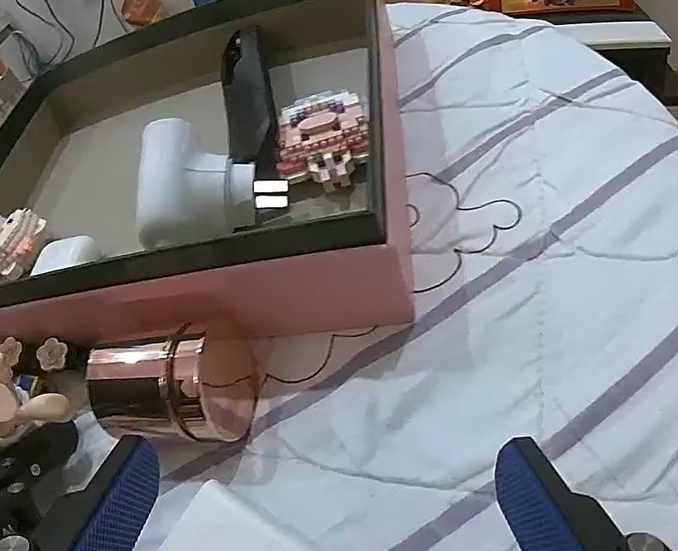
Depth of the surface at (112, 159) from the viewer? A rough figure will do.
13 inches.

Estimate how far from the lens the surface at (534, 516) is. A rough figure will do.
3 inches.

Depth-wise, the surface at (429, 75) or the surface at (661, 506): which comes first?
The surface at (661, 506).

